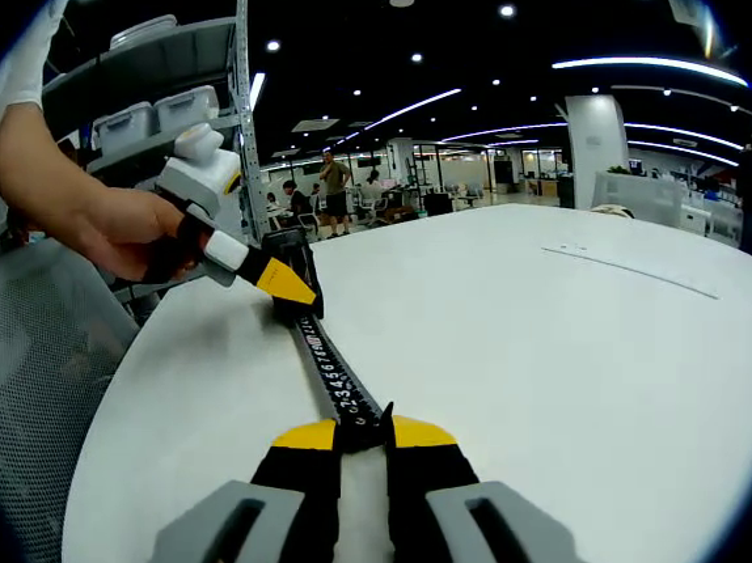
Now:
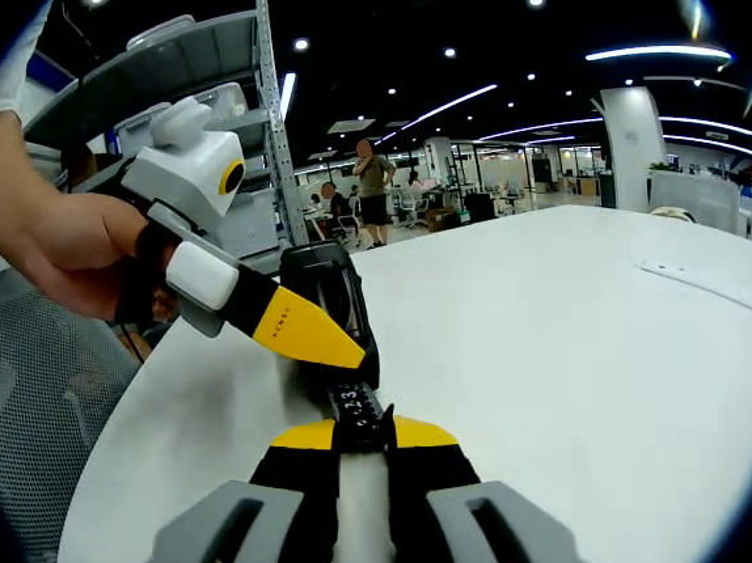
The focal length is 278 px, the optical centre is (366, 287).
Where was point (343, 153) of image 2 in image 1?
[306, 152]
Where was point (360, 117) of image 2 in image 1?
[325, 116]
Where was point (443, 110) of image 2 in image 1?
[407, 112]
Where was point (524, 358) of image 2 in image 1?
[418, 300]
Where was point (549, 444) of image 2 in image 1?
[422, 338]
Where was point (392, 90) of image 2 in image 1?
[357, 92]
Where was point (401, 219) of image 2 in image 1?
[360, 217]
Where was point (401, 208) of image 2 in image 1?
[360, 207]
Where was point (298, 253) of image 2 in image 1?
[273, 237]
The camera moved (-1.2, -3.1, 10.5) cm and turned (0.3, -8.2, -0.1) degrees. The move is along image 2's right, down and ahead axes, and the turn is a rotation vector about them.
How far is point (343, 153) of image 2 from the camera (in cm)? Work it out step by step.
In image 1: (306, 152)
Lens distortion: too large to triangulate
Depth by eye ≈ 545.2 cm
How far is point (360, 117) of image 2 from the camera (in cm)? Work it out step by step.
In image 1: (325, 116)
Lens distortion: too large to triangulate
Depth by eye ≈ 474.7 cm
